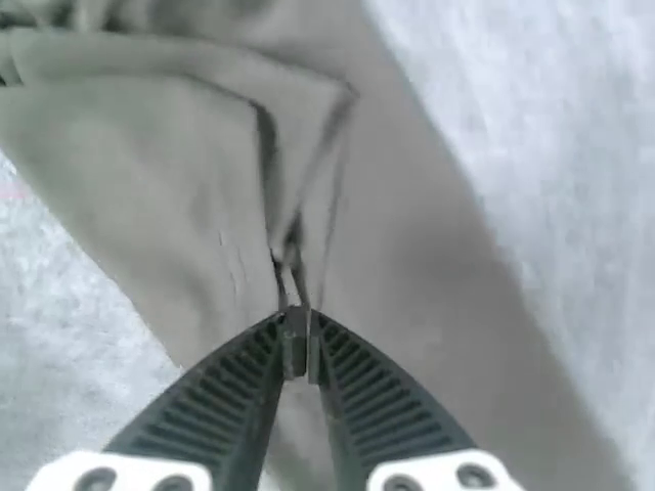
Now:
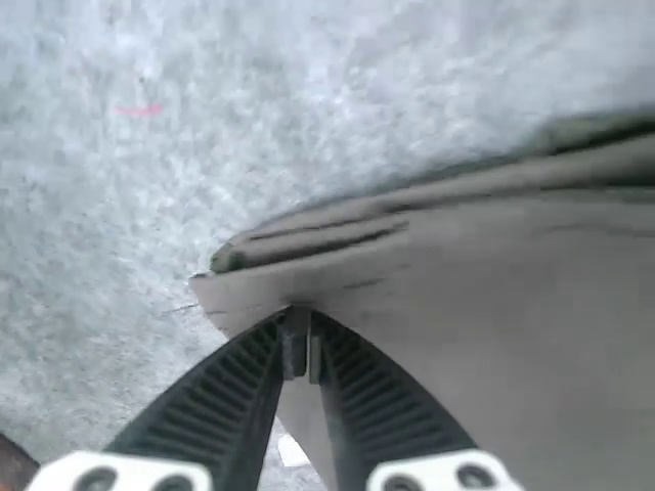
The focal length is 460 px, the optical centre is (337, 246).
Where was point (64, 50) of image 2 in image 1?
out of view
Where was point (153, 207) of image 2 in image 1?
[34, 270]
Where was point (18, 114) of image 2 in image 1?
out of view
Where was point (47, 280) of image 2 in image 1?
out of view
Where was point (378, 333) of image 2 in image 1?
hidden
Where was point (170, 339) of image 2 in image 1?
[67, 395]
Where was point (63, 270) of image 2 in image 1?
out of view
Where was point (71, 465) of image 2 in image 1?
on the gripper
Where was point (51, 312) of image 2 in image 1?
out of view
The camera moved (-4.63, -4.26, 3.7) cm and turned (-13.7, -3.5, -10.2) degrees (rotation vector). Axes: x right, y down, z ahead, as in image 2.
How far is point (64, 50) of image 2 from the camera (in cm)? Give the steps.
In image 1: out of view, so can't triangulate
Depth: about 12.4 cm
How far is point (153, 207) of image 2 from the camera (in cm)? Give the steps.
In image 1: (34, 270)
Lens distortion: small
Corrected for the turn = (34, 270) rotated by (13.7, 3.5, 10.2) degrees = (75, 109)
Shift in y = 109 - 207 = -98 px
Pixels from centre = 109 - 246 = -137 px
Depth = (focal length * move down - pixels from centre * move ahead) / shift = (460 * (-4.26) - (-137) * 3.7) / (-98) = (-1959.6 - (-506.9)) / (-98) = -1452.7 / (-98) = 14.8 cm
